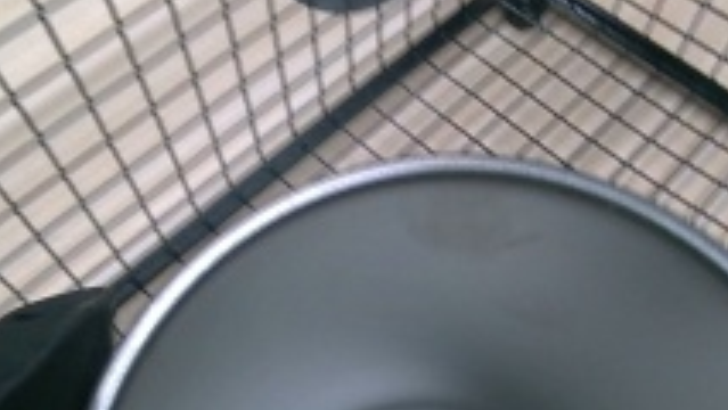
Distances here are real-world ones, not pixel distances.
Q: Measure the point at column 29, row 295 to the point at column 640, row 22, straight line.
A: Around 21.8 cm
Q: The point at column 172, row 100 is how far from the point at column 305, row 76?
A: Around 4.4 cm
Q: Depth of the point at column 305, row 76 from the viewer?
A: Around 24.4 cm
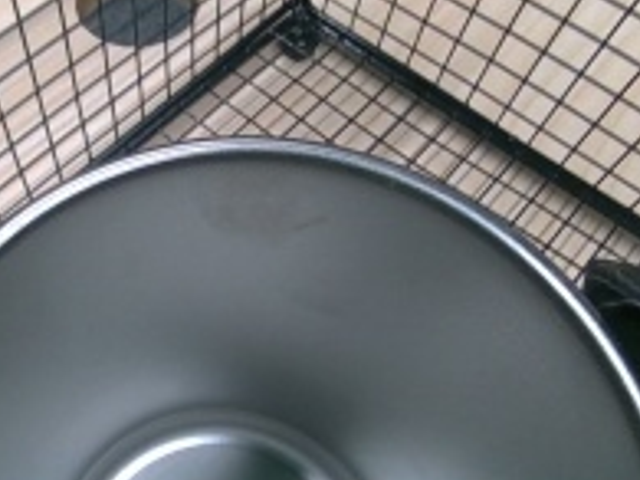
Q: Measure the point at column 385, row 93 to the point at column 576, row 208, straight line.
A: Around 7.7 cm
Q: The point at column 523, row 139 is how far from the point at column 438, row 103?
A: Around 3.3 cm
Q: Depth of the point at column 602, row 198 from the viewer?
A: Around 26.1 cm
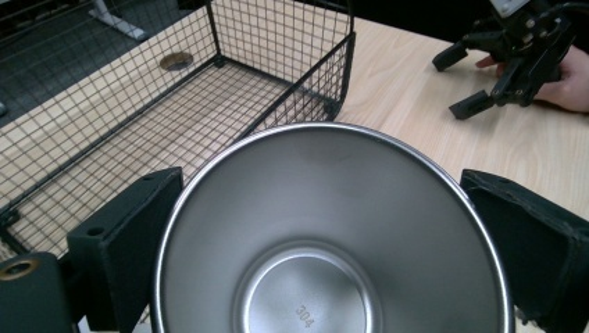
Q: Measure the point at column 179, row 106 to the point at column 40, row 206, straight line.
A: Around 17.8 cm
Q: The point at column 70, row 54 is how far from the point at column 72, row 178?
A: Around 174.6 cm
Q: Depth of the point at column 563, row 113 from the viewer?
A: Around 36.3 cm
